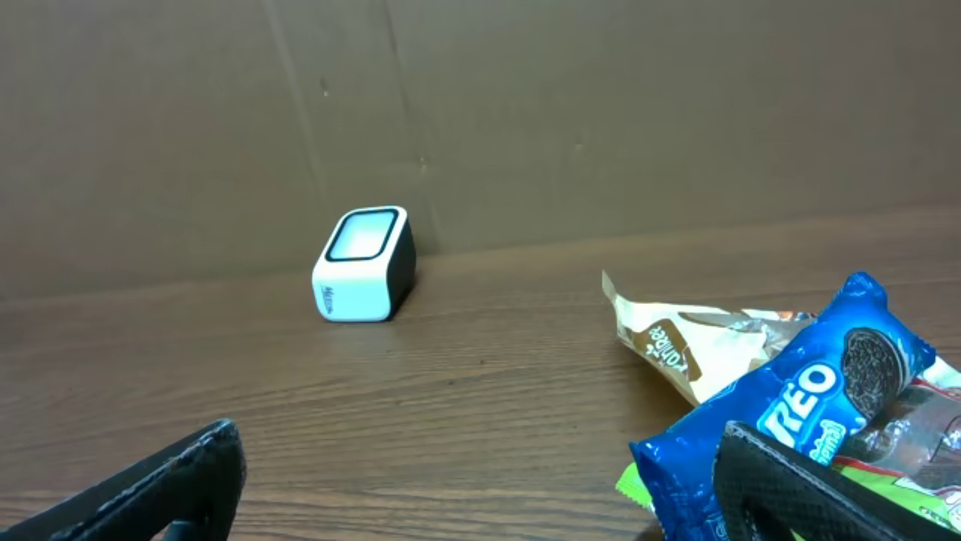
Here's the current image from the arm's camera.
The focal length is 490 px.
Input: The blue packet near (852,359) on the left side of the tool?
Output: no
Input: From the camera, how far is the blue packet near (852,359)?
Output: 22.8 cm
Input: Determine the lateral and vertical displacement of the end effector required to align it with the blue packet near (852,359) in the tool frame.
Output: right: 17.7 cm, down: 6.3 cm
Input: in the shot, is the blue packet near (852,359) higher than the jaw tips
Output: yes
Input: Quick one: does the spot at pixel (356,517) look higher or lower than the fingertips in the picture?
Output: lower
